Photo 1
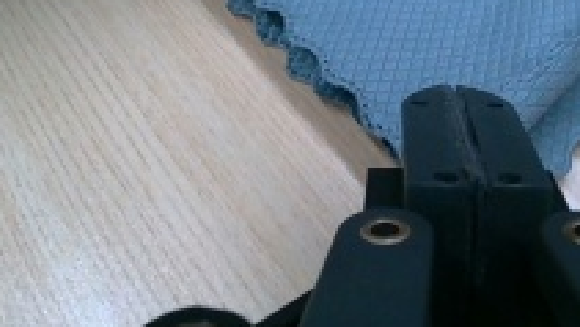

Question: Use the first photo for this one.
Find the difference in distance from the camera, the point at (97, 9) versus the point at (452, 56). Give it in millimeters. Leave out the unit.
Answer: 31

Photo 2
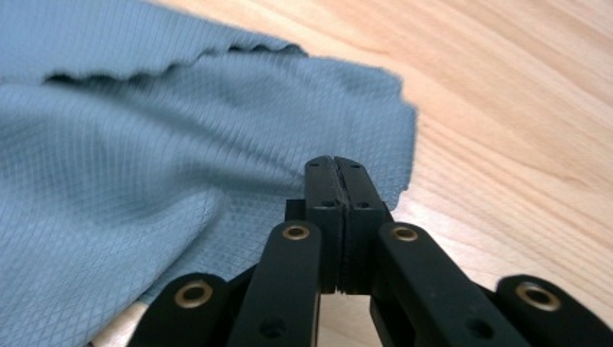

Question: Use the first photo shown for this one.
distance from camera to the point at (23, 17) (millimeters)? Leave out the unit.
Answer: 173

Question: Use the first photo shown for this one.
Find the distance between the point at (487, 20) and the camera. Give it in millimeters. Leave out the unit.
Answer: 147

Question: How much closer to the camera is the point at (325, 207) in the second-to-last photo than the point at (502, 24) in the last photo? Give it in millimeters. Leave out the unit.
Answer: 49

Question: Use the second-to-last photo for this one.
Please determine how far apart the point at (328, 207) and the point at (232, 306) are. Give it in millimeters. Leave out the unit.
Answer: 27

